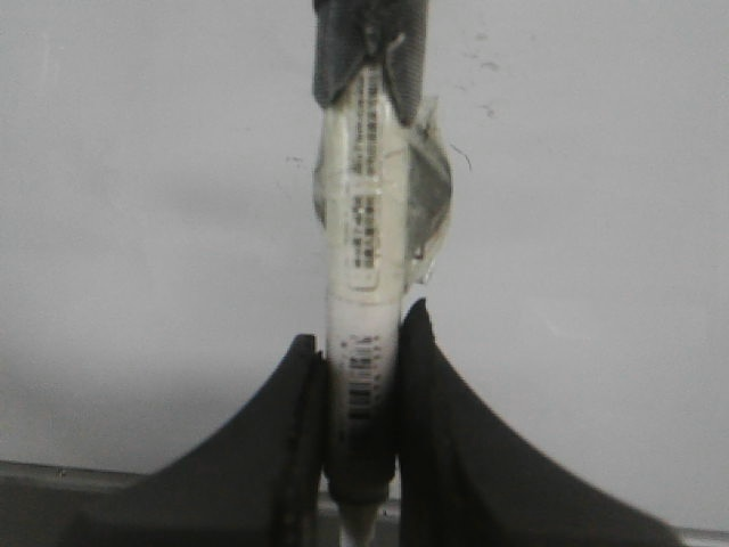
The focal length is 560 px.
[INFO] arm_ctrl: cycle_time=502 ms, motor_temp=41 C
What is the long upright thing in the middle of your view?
A white stick-like object with dark printing
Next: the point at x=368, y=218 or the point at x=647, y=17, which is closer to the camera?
the point at x=368, y=218
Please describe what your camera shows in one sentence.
A slim white object with dark printed markings stands upright between two blurry dark gripper fingers, with grey material at its top and a pale, smudged surface behind it.
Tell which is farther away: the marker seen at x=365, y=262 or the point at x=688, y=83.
the point at x=688, y=83
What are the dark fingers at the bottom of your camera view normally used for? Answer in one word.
Grasping
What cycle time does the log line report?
The cycle time is 502 ms.
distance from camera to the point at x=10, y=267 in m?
approx. 0.283 m
